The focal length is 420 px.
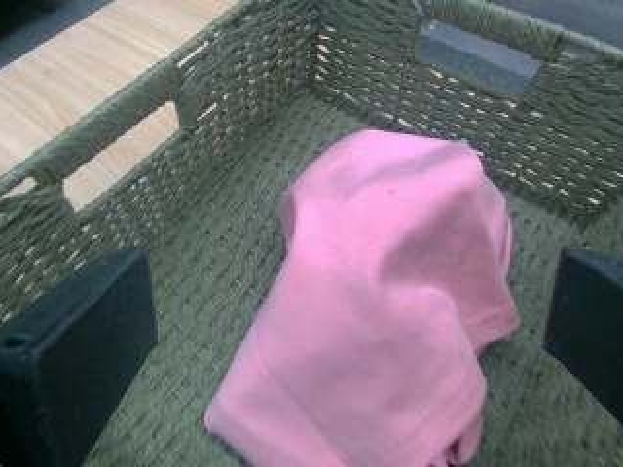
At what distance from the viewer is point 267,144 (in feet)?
1.115

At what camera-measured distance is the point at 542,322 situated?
26.7 centimetres

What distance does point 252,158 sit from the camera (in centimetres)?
33.4

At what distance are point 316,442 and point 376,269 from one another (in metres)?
0.085

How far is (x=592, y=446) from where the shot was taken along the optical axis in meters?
0.162

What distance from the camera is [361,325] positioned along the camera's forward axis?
0.581 feet

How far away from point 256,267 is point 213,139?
0.302 ft

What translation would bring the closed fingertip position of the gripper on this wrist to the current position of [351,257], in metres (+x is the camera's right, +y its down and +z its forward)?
(0.008, 0.004, 0.068)

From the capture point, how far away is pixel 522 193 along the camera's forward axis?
12.58 inches

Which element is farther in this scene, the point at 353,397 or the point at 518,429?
the point at 518,429

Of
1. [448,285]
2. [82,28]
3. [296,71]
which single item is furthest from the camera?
[82,28]

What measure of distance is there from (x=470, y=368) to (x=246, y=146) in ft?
0.764

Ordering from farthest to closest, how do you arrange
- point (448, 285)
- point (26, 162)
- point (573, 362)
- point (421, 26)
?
1. point (421, 26)
2. point (448, 285)
3. point (26, 162)
4. point (573, 362)

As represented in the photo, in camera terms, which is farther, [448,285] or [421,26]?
[421,26]

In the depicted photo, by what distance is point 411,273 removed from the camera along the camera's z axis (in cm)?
19.2

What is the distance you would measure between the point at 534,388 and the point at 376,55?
0.246m

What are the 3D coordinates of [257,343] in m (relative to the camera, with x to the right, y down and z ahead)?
(-0.025, 0.051, 0.196)

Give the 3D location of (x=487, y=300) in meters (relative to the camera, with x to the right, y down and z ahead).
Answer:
(0.092, 0.035, 0.221)

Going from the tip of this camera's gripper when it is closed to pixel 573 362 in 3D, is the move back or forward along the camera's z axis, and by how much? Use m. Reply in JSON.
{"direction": "back", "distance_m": 0.031}

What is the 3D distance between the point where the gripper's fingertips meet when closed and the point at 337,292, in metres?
0.070

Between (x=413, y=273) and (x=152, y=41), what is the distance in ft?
1.175

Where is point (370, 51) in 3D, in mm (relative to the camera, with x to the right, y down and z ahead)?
(44, -136, 315)

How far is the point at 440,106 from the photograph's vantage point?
314 mm

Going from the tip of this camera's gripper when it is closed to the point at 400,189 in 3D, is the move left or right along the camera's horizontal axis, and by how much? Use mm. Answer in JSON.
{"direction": "right", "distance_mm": 31}

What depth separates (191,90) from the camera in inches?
9.42

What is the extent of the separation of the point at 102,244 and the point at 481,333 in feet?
0.719

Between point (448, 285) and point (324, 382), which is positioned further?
point (448, 285)
